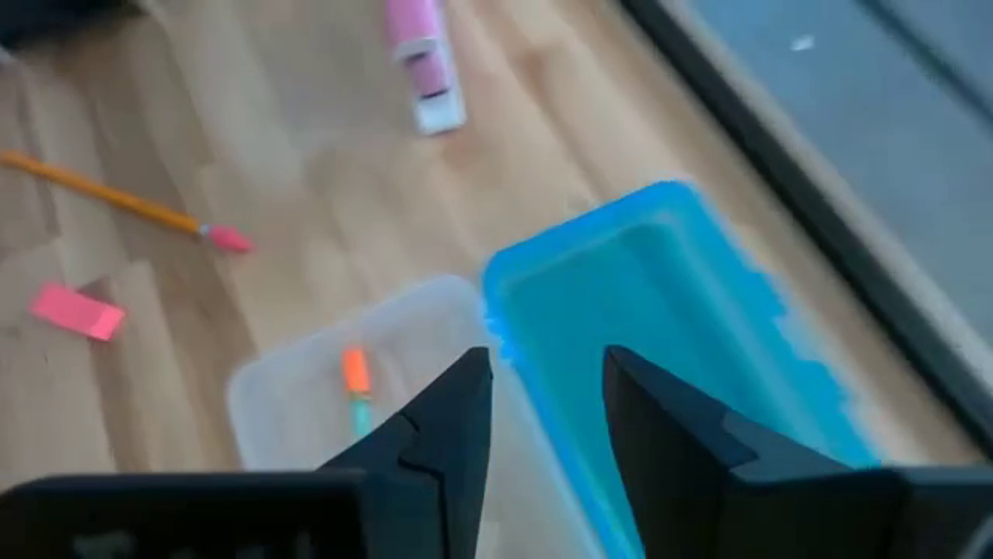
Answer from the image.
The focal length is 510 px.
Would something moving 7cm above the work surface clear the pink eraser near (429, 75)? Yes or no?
Yes.
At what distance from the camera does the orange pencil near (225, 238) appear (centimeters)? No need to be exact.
31
